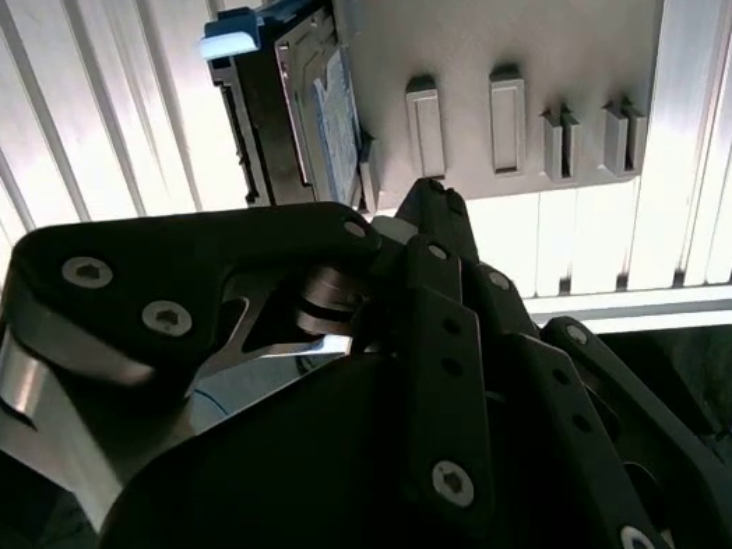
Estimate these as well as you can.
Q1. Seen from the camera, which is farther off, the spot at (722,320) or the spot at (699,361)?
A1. spot at (699,361)

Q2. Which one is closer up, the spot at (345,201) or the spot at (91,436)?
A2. spot at (91,436)

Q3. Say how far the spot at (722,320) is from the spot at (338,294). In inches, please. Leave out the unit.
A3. 15.1

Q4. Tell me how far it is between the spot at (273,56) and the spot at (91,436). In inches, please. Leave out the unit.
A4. 4.9

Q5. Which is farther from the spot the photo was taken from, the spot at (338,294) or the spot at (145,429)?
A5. spot at (338,294)

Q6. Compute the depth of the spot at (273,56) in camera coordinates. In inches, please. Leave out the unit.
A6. 6.4

